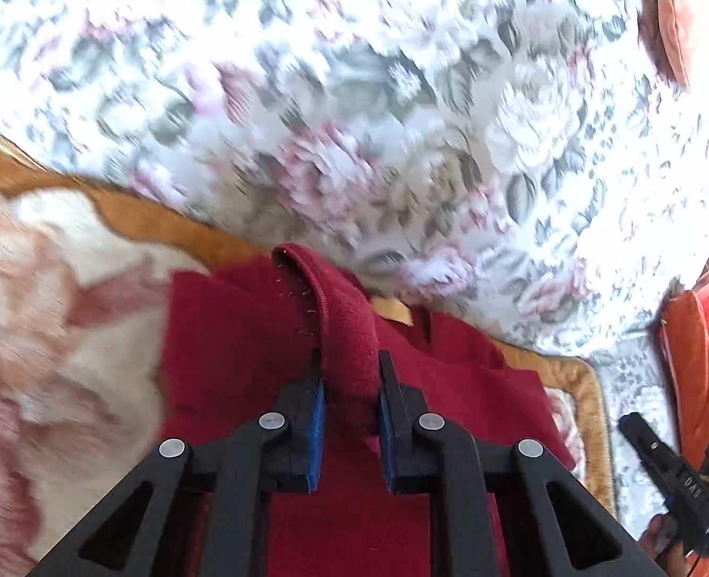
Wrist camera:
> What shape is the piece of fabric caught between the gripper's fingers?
It is a long, narrow strip that arches over at the top.
> What's the camera depth reading for the spot at pixel (105,261), in centimeters?
It's 19 centimeters away.
> how far between the dark red knit sweater near (246,340) and the tan neck label near (392,308)
Answer in centimeters.
Somewhere around 17 centimeters.
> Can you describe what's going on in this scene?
A two-fingered gripper is holding part of a dark red garment that lies on a floral-patterned surface with a golden-brown border. Behind it is pale fabric printed with pink and white flowers, and some orange fabric shows at the right edge. Part of another dark device and some fingers can be seen at the lower right.
> Distance of the dark red knit sweater near (246,340) from the lens, in centimeters?
The dark red knit sweater near (246,340) sits about 18 centimeters away.
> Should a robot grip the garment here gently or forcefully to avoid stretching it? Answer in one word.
Gently
> Depth to the spot at pixel (406,251), please. Answer in centimeters.
Roughly 30 centimeters from the viewpoint.
